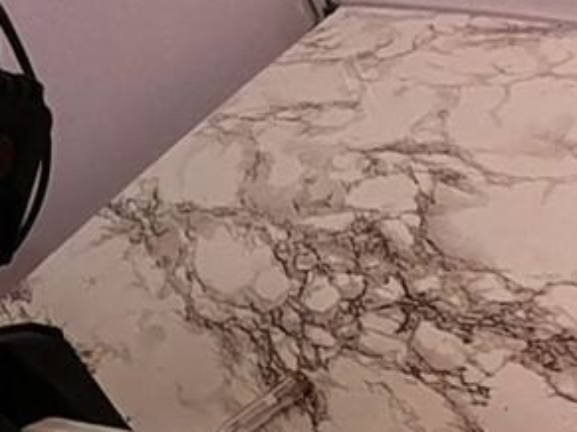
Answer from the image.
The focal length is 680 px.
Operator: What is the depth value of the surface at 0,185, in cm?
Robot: 17.0cm
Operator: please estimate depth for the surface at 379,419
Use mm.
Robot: 347mm
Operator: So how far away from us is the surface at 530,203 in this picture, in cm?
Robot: 42.1cm
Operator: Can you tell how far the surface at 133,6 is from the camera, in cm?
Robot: 69.1cm
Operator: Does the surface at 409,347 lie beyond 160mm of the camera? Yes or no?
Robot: yes
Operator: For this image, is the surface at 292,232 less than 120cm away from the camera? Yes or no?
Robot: yes
